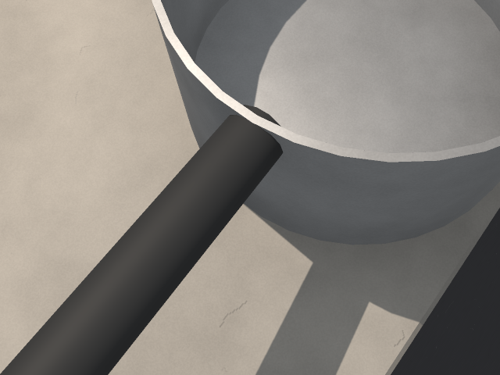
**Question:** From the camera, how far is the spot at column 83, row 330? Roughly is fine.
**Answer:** 161 mm or so.

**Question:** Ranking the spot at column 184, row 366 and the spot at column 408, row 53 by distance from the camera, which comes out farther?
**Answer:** The more distant is the spot at column 408, row 53.

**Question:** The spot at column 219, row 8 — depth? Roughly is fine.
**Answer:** About 324 mm.

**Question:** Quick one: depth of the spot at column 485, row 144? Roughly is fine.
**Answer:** Its depth is about 193 mm.

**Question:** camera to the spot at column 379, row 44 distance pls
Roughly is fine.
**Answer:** It's roughly 315 mm from the lens.

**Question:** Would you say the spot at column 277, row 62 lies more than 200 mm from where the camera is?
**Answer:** yes

